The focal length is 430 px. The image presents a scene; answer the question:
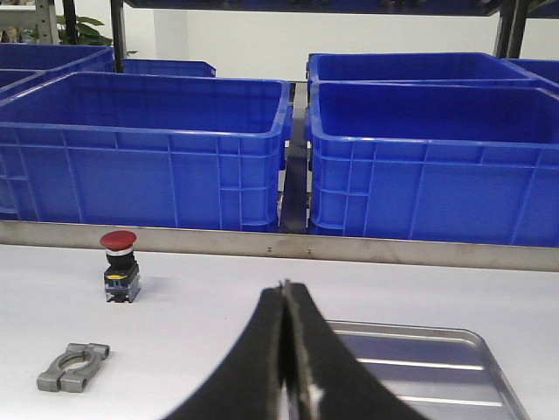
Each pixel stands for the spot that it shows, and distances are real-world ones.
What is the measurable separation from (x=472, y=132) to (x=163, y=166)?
58.7cm

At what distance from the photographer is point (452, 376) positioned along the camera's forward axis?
394 millimetres

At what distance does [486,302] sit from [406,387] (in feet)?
0.649

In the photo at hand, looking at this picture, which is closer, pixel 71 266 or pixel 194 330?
pixel 194 330

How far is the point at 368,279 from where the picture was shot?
22.04 inches

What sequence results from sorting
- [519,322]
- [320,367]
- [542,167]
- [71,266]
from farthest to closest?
1. [71,266]
2. [542,167]
3. [519,322]
4. [320,367]

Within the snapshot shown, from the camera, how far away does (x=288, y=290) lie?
10.8cm

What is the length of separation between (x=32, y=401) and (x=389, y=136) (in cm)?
70.8

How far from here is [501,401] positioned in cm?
36.8

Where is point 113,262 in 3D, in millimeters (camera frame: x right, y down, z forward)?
(-183, 70, 484)

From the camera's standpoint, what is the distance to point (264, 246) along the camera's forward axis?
0.611 m

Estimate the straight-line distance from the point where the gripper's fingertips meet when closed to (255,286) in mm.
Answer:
428

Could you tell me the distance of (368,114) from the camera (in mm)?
829

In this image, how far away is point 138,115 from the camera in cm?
85.9

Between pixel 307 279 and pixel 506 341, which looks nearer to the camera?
pixel 506 341

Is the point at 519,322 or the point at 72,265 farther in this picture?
the point at 72,265

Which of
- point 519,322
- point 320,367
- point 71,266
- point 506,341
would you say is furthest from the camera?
point 71,266

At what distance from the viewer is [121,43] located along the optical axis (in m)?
2.234

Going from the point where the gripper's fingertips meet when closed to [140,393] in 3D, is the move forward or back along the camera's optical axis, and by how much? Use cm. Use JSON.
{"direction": "forward", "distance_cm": 25.4}

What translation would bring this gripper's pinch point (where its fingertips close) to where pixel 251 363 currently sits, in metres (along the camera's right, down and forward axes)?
(-0.007, -0.003, -0.039)

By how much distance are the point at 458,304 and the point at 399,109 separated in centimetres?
42.8

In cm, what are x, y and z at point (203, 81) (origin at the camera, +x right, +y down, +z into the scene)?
(-13.8, -22.5, 82.2)

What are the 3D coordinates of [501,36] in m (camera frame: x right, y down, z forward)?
(1.056, -0.766, 2.035)

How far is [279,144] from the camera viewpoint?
57.1cm

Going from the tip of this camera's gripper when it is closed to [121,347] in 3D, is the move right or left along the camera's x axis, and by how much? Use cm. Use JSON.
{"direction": "left", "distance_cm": 15.5}

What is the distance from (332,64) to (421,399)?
0.878m

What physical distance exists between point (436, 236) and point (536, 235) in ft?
0.430
